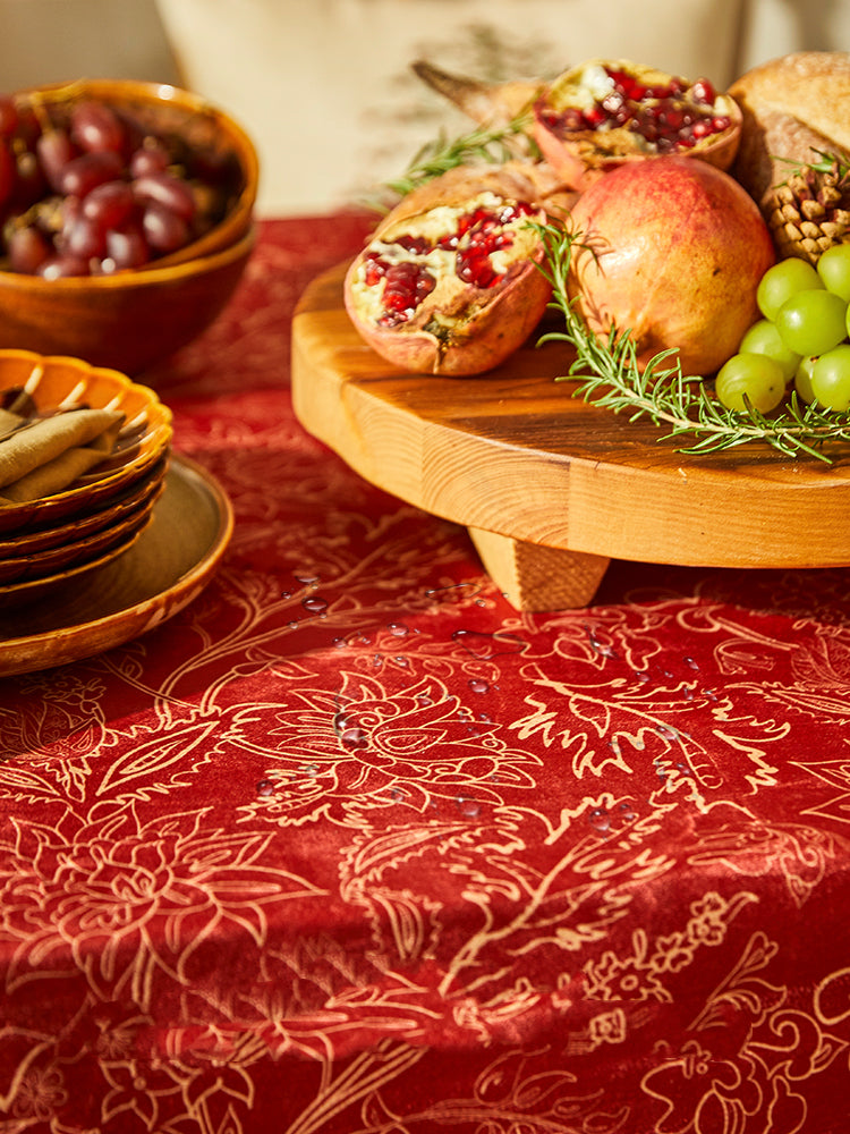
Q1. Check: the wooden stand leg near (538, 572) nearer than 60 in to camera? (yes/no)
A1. yes

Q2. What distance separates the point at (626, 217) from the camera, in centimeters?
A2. ~66.3 cm

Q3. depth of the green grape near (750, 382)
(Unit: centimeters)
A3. ~64.9 cm

